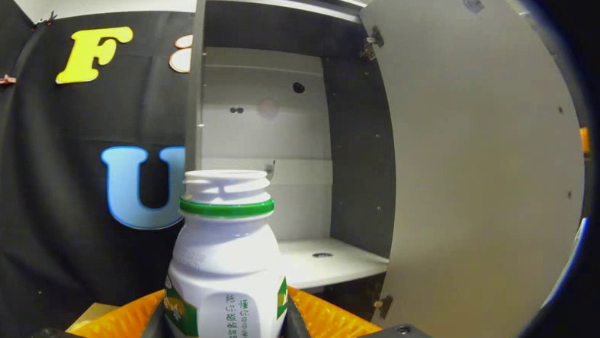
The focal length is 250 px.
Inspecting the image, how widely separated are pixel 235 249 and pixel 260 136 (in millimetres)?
556

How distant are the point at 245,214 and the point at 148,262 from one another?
75.0cm

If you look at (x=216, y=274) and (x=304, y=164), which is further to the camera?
(x=304, y=164)

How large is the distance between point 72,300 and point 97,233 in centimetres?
34.8

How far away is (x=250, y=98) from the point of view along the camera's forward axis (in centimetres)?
62.0

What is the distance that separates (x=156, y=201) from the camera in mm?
639

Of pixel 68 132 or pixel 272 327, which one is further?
pixel 68 132

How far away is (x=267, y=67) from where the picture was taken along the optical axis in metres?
0.651

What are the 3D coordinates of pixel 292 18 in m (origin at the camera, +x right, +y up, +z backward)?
(0.014, 0.374, -0.449)

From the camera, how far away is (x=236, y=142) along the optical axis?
594mm

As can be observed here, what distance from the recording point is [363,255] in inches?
18.58

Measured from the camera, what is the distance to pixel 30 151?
425 millimetres

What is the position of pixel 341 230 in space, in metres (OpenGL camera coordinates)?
(0.116, -0.177, -0.613)

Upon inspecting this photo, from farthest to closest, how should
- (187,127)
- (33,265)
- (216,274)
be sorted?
1. (33,265)
2. (187,127)
3. (216,274)

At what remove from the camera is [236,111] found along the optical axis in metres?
0.602

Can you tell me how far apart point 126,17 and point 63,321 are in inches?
57.61

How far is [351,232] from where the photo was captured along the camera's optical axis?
573mm

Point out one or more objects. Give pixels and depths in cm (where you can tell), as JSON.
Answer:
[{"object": "cabinet door", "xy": [476, 164]}, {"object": "white bottle", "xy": [226, 293], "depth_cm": 7.9}]
